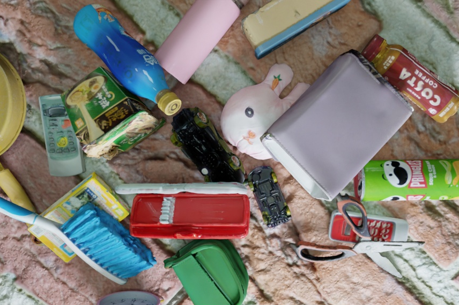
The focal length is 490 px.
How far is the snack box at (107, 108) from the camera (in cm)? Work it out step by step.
Endpoints: (83, 78), (132, 147)
Actual span ≈ 13.3 cm
Apparent span = √((132 - 83)² + (147 - 78)²) = 85 px
Depth = focal length × actual span / apparent span = 490 × 13.3 / 85 = 76.7 cm
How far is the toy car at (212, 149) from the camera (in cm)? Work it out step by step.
Endpoints: (182, 109), (241, 183)
Actual span ≈ 15.5 cm
Apparent span = √((241 - 182)² + (183 - 109)²) = 95 px
Depth = focal length × actual span / apparent span = 490 × 15.5 / 95 = 79.9 cm
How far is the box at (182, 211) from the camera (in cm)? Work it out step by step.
Endpoints: (115, 191), (248, 190)
Actual span ≈ 20.9 cm
Apparent span = √((248 - 115)² + (191 - 190)²) = 133 px
Depth = focal length × actual span / apparent span = 490 × 20.9 / 133 = 77.0 cm
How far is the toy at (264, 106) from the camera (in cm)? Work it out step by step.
Endpoints: (284, 63), (239, 152)
Actual span ≈ 16.2 cm
Apparent span = √((284 - 239)² + (152 - 63)²) = 100 px
Depth = focal length × actual span / apparent span = 490 × 16.2 / 100 = 79.4 cm
